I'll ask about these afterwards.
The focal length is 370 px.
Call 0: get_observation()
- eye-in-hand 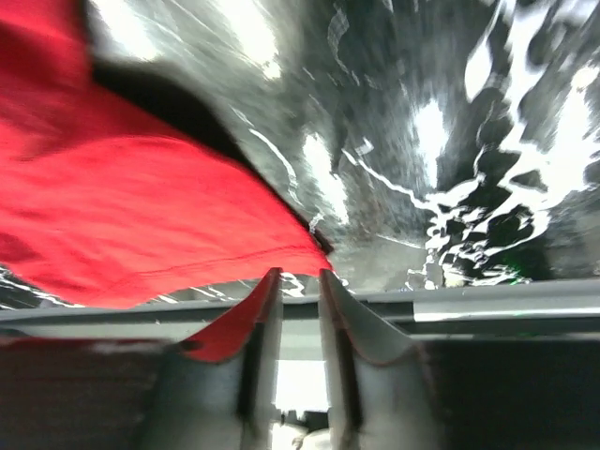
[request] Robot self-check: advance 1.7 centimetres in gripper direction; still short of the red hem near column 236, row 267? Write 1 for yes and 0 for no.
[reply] 1
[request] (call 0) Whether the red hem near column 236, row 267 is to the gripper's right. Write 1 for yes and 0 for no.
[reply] 0
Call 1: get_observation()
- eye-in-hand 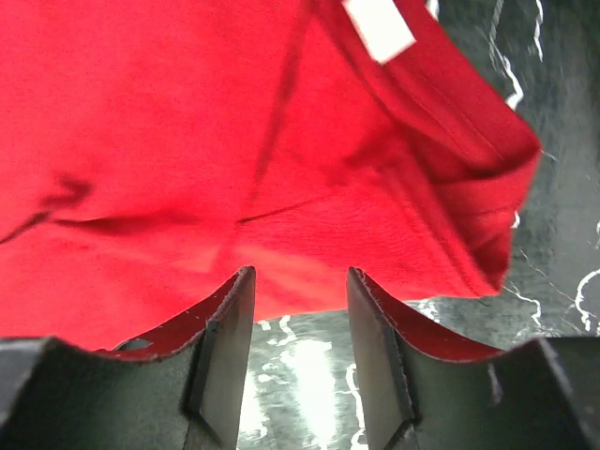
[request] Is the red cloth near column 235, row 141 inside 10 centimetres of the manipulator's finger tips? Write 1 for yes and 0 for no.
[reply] 1
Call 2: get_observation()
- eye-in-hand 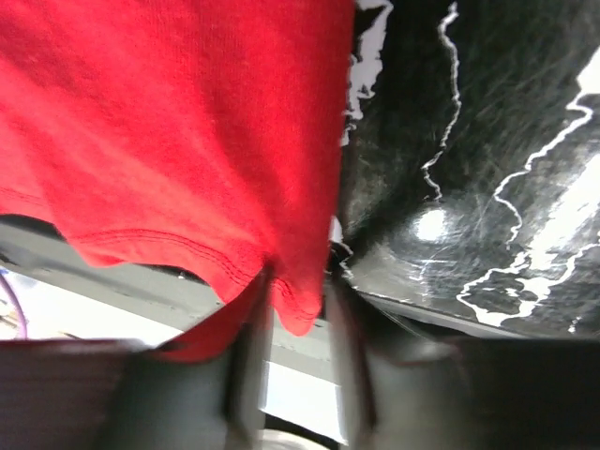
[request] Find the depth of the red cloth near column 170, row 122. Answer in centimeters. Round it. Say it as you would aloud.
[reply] Ten centimetres
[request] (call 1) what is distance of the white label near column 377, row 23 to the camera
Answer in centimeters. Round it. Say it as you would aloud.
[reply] Fifteen centimetres
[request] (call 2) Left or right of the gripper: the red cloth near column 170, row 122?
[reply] Left
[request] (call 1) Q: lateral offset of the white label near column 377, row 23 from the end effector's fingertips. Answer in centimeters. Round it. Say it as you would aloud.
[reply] Three centimetres to the right
